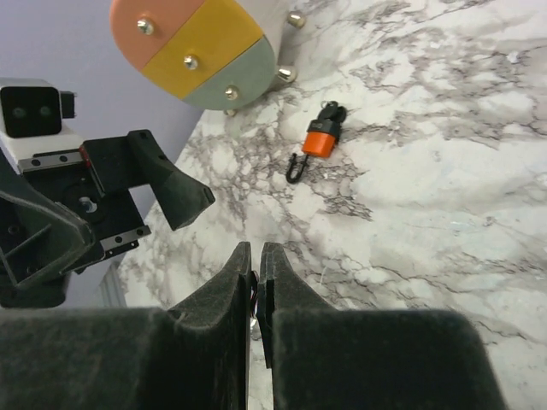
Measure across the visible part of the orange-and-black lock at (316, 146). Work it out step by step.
Real size ≈ 10.6 cm
Edge pixels: (297, 181), (339, 105)
Size in pixels = √((339 - 297)² + (181 - 105)²) = 87 px
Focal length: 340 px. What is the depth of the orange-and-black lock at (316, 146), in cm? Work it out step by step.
Depth = focal length · real size / size in pixels = 340 · 10.6 / 87 = 41.4 cm
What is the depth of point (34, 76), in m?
0.62
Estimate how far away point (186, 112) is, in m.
0.78
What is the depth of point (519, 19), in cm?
29.7
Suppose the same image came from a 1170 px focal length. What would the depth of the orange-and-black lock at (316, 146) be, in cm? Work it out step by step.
Depth = focal length · real size / size in pixels = 1170 · 10.6 / 87 = 142.6 cm
